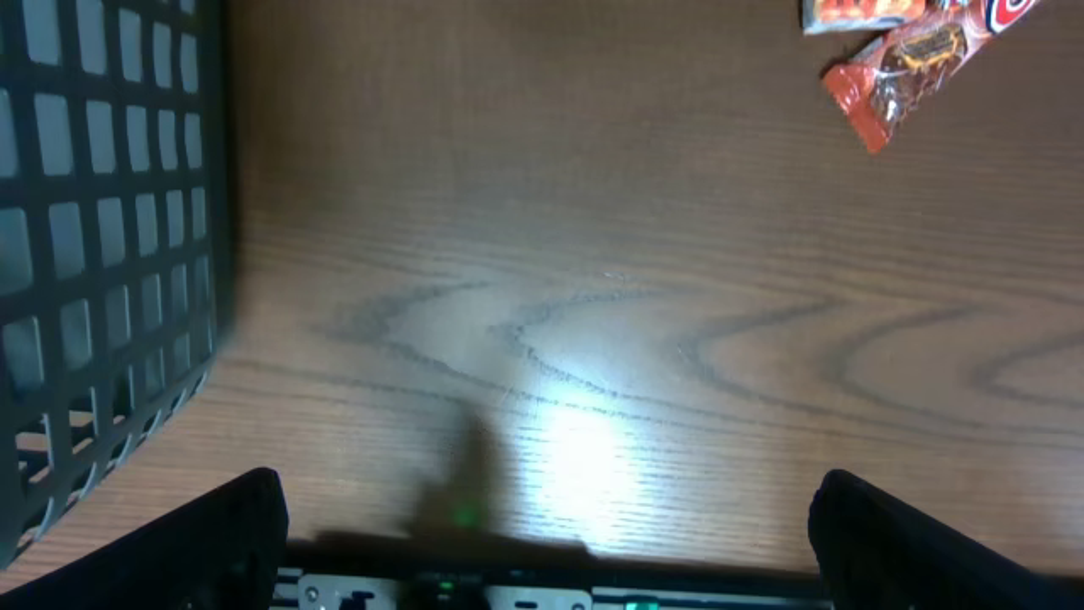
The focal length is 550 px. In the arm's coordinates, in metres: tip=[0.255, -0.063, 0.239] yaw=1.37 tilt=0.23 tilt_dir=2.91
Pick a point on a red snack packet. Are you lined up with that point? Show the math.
Red snack packet: at (901, 68)
Where the gripper would land: (541, 268)
Offset right in the picture ≈ 0.193 m
Offset up in the picture ≈ 0.114 m
Picture right, in the arm's axes = (cos(yaw), sin(yaw)) = (cos(1.37), sin(1.37)) = (0.199, 0.980)
Picture up, in the arm's axes = (-sin(yaw), cos(yaw)) = (-0.980, 0.199)
Move = offset right × picture right + offset up × picture up = 0.193 × (0.199, 0.980) + 0.114 × (-0.980, 0.199) = (-0.073, 0.212) m
Goal = tip + move = (0.255, -0.063) + (-0.073, 0.212) = (0.182, 0.149) m
Length of the move = √((-0.073)² + 0.212²) = 0.224 m
Lined up (within 0.02 m)? 0.224 ≥ 0.02, so no
